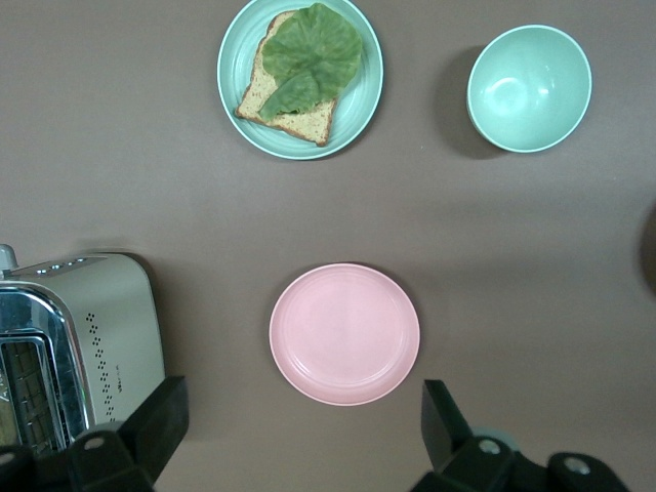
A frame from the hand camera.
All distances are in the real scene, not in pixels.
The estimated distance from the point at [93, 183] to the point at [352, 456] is 52.7 centimetres.
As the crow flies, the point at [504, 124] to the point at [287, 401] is 47.0 centimetres.
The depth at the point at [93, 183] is 52.9 centimetres.
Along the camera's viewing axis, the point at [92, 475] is 9.4 centimetres out.
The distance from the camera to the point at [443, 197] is 51.2 centimetres.
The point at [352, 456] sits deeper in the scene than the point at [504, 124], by 9.8 centimetres.
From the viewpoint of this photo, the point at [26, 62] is 50.7 centimetres away.
